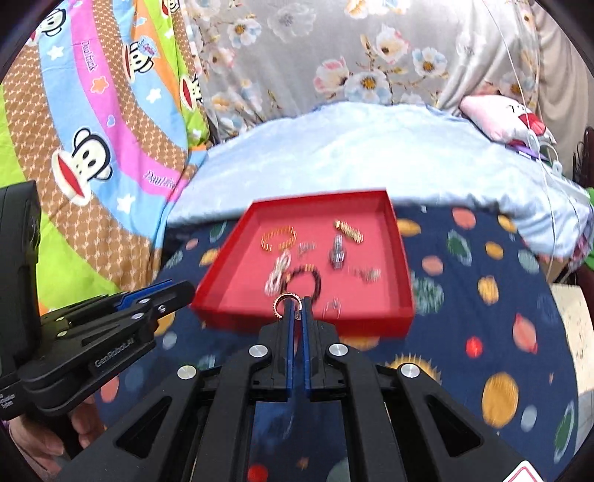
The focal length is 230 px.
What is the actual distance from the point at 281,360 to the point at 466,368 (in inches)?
8.17

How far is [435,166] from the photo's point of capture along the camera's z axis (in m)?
0.429

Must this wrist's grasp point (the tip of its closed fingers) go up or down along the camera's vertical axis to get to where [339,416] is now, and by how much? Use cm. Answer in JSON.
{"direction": "down", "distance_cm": 11.5}

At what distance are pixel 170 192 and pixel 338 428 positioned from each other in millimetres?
638

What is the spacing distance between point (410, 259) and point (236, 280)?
25.1cm

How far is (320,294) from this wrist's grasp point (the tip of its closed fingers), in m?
0.155

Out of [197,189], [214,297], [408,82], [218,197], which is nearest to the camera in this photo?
[214,297]

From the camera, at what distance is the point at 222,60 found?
31.09 inches

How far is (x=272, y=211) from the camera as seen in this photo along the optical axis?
1.375ft

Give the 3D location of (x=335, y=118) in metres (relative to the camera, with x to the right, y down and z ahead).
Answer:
(0.162, -0.573, 0.881)

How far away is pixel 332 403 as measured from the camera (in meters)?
0.178

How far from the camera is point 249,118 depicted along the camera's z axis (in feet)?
3.470

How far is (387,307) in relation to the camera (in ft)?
0.801

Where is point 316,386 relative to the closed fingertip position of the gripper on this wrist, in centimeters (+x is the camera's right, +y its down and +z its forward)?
(0.5, 0.8, -6.4)

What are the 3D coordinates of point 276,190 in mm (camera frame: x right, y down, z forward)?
(-45, -121, 458)

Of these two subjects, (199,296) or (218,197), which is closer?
(199,296)

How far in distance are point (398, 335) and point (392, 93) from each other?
3.559 feet

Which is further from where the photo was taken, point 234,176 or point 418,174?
point 234,176

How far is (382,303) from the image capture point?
0.821 ft

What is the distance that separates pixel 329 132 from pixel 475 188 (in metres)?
0.566

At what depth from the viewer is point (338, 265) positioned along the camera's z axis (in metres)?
0.301

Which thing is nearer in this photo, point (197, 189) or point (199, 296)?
point (199, 296)

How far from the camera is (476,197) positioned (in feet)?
1.046

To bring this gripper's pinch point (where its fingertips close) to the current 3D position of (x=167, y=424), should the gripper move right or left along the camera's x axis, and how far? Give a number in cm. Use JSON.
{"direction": "left", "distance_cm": 3.6}

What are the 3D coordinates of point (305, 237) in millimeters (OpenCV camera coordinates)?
(12, -21, 375)

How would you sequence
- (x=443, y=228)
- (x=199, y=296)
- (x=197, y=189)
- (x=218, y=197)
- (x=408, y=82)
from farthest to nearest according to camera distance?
(x=408, y=82)
(x=197, y=189)
(x=218, y=197)
(x=443, y=228)
(x=199, y=296)

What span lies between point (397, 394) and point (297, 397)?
16.3cm
